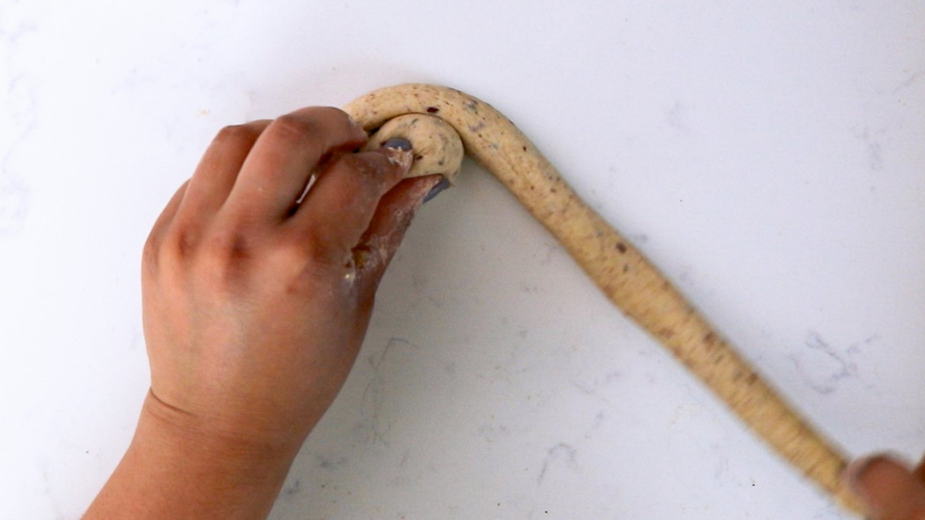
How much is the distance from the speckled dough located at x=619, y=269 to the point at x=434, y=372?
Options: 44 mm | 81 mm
81 mm
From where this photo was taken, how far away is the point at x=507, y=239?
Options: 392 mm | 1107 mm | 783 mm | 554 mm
392 mm
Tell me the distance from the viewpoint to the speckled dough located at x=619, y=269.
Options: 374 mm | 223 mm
374 mm
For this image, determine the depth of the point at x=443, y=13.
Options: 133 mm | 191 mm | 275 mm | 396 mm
396 mm
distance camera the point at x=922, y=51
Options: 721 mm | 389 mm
389 mm
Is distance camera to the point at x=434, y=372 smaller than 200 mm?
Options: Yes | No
No
